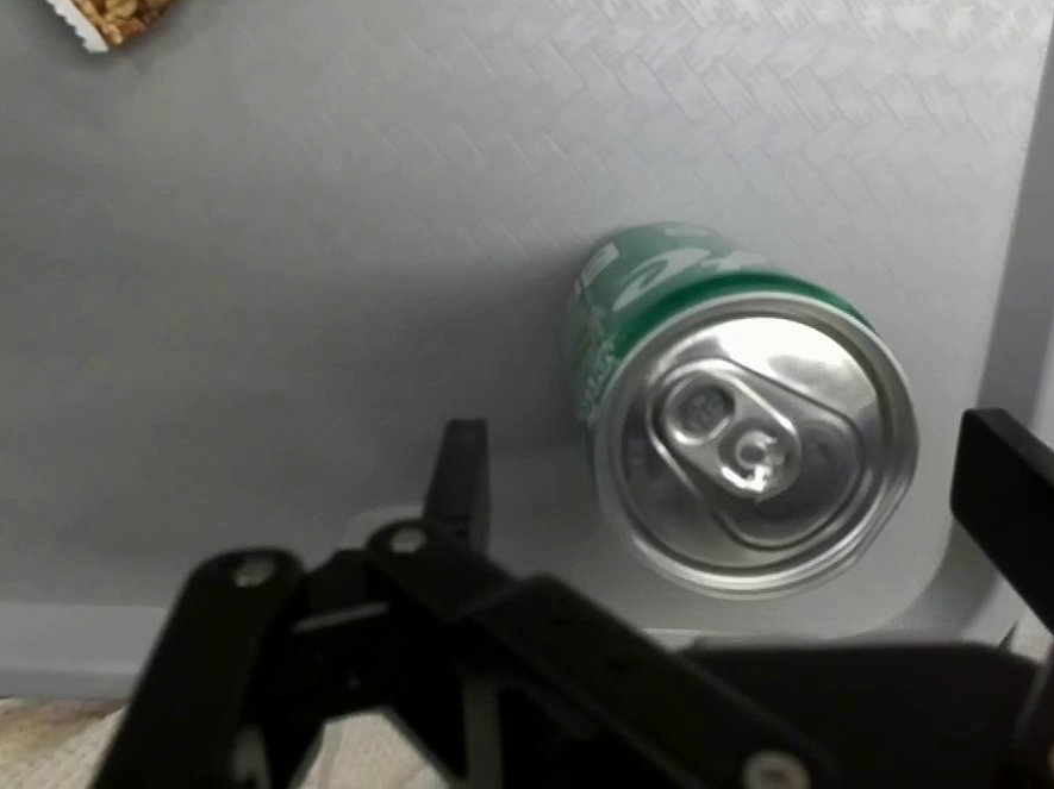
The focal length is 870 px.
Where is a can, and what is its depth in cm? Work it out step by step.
Position in the image: (738, 380)
Edges: (581, 426), (905, 380)
Apparent span = sqrt((905 - 581)^2 + (426 - 380)^2) = 327 px
Real span: about 5.4 cm
Depth = focal length * real span / apparent span = 870 * 5.4 / 327 = 14.4 cm
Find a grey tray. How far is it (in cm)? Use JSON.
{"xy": [184, 261], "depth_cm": 23.3}
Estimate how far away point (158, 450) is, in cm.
24.5
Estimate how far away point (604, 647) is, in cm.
8.5
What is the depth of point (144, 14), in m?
0.206
